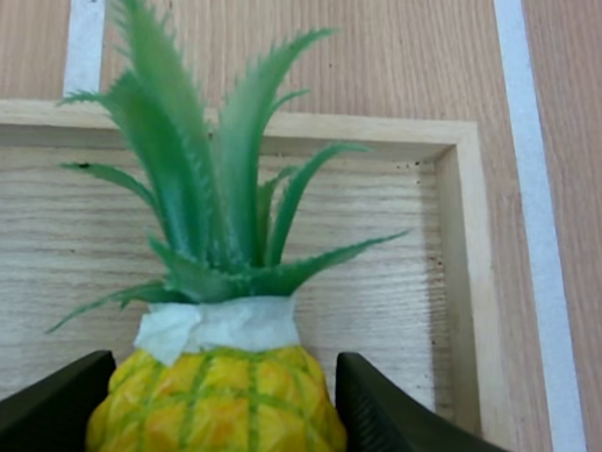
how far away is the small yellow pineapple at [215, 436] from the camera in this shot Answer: 7.2 centimeters
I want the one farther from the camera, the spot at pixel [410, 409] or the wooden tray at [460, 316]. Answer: the wooden tray at [460, 316]
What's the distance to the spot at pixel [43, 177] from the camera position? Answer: 13.7 centimeters
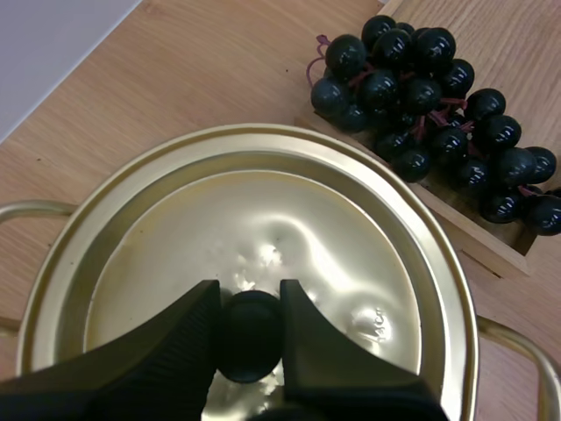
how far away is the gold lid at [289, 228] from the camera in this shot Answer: 13.8 centimeters
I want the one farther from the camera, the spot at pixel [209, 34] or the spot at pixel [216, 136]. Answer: the spot at pixel [209, 34]
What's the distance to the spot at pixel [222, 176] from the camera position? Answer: 14.5 centimeters
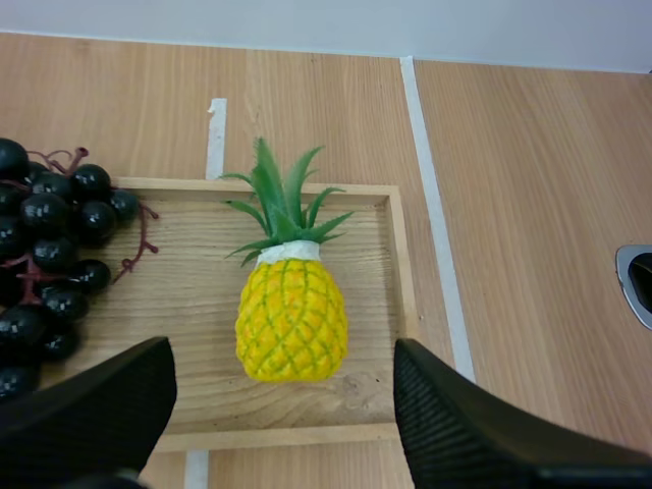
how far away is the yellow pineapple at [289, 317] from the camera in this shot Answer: 18.7 centimeters
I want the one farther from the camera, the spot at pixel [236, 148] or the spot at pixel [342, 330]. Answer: the spot at pixel [236, 148]
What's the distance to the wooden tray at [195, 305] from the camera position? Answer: 24.0 centimeters
